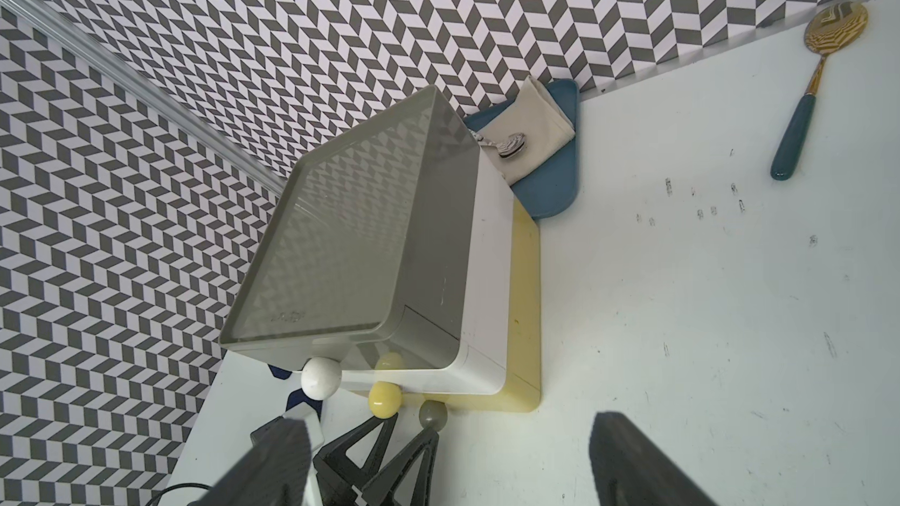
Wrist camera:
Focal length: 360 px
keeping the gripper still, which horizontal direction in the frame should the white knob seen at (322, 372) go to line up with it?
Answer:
Right
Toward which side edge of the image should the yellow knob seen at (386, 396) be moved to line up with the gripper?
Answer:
Right
